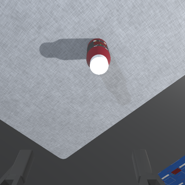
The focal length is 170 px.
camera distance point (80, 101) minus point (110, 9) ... 10 cm.
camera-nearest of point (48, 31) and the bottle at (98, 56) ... The bottle at (98, 56).
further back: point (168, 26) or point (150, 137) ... Point (150, 137).
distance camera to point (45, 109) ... 45 cm.
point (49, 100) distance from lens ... 43 cm.
